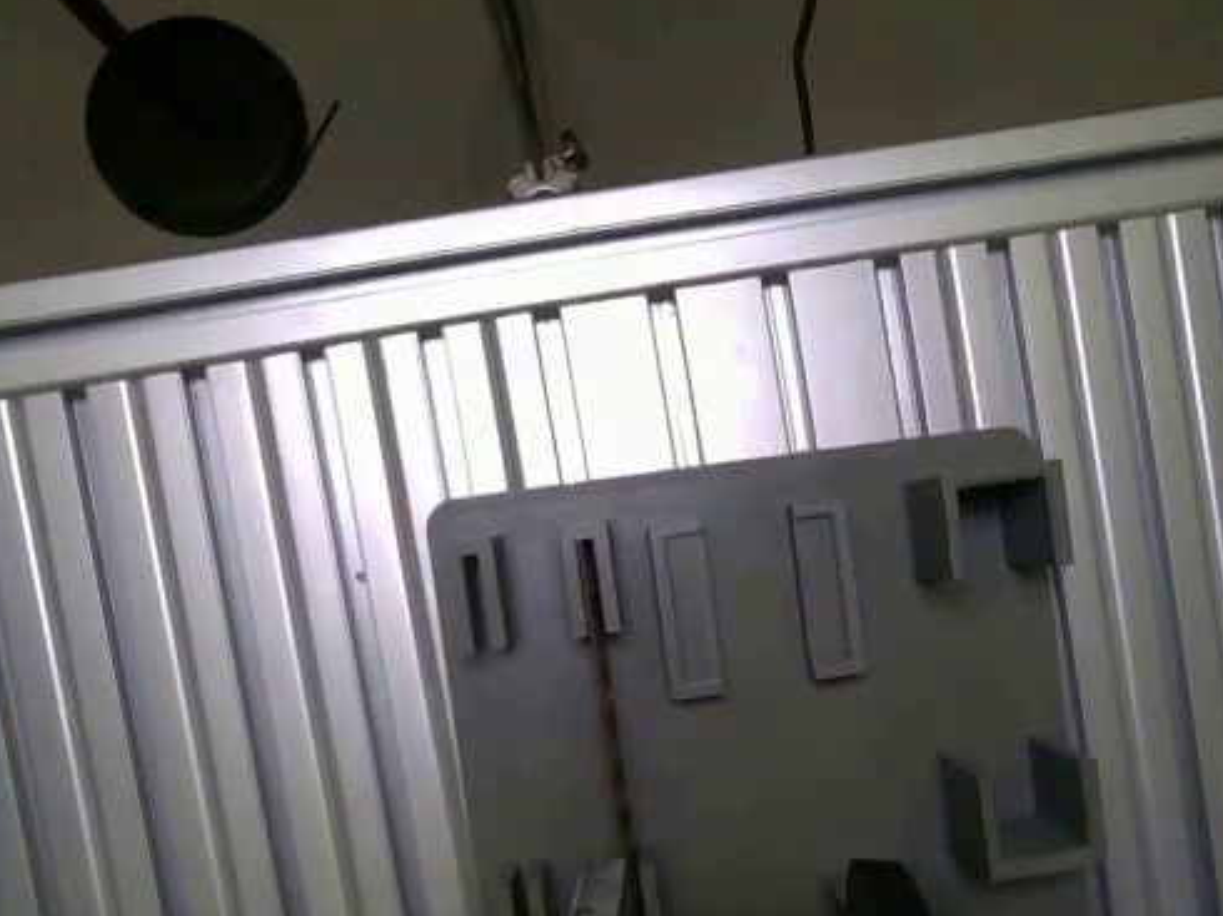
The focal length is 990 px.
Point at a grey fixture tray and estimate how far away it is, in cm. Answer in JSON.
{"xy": [832, 622], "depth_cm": 32.6}
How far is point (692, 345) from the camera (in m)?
0.334
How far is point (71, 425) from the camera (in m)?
0.326
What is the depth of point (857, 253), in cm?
33.6
